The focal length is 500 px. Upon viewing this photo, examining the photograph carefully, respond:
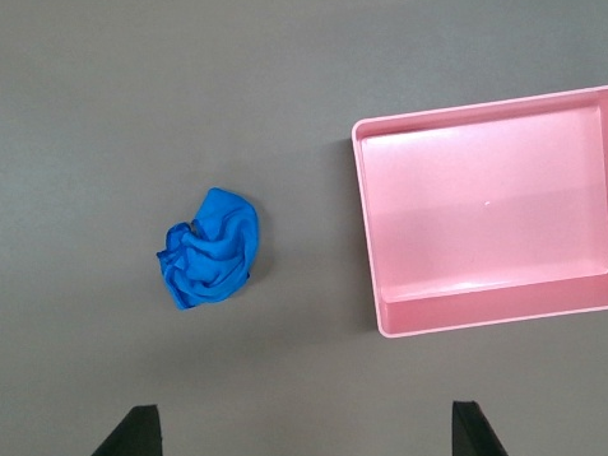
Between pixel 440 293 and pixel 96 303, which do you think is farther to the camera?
pixel 96 303

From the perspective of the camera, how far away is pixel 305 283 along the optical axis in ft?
2.113

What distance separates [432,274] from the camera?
0.625 metres

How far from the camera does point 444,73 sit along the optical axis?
58.9cm

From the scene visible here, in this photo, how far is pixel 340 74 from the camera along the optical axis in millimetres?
603

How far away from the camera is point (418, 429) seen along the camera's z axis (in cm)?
65.6

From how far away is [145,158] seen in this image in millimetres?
642

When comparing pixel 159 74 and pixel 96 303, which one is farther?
pixel 96 303

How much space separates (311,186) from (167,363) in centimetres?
31.0

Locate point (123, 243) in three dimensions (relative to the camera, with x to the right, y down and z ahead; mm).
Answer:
(-235, 21, 661)

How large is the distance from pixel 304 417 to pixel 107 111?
475mm

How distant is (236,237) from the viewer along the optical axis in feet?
2.016

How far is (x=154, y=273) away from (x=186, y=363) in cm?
13.0

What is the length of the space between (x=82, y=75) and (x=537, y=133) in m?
0.571

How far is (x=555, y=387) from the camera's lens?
63.0 centimetres

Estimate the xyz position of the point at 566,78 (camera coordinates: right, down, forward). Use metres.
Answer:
(0.319, -0.182, 0.576)

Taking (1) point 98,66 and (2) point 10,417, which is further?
(2) point 10,417

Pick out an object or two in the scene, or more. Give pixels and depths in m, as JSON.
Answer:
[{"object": "cloth wad", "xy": [213, 249], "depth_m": 0.608}]
